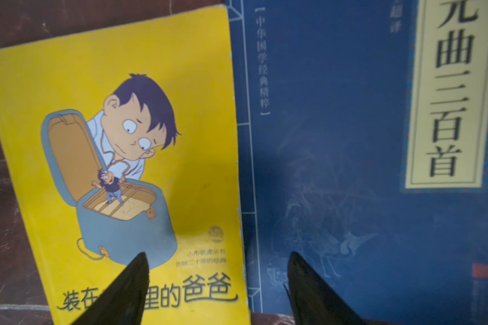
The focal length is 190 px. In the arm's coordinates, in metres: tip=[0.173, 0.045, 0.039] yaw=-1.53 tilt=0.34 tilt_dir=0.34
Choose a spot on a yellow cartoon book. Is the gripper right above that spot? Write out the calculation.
Yellow cartoon book: pixel (112, 104)
Going straight down, the gripper lands at: (220, 240)
Gap right in the image ≈ -0.062 m
Gap up in the image ≈ 0.075 m
Image right, in the arm's axes = (cos(yaw), sin(yaw)) = (cos(-1.53), sin(-1.53)) = (0.041, -0.999)
Image up, in the arm's axes = (-sin(yaw), cos(yaw)) = (0.999, 0.041)
Move = gap right · image right + gap up · image up = -0.062 · (0.041, -0.999) + 0.075 · (0.999, 0.041) = (0.072, 0.065) m
Goal = tip + move = (0.173, 0.045) + (0.072, 0.065) = (0.245, 0.110) m
Distance to move = √(0.072² + 0.065²) = 0.097 m
Lined up (within 0.02 m)? 0.097 ≥ 0.02, so no
